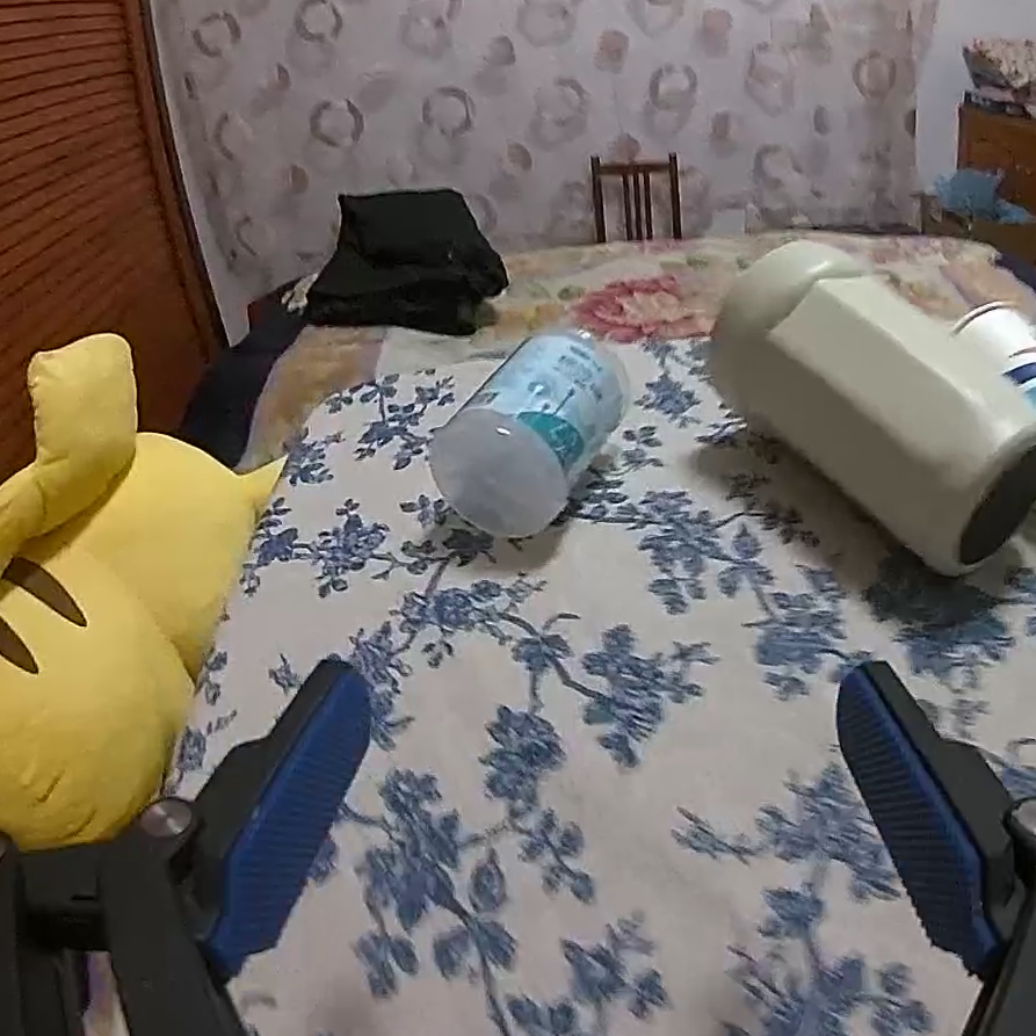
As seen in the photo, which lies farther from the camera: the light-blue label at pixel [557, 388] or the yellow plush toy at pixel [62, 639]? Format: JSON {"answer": "yellow plush toy"}
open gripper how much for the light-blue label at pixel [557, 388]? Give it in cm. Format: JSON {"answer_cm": 5.0}
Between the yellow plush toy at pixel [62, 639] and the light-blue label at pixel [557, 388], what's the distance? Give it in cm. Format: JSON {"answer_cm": 40.0}
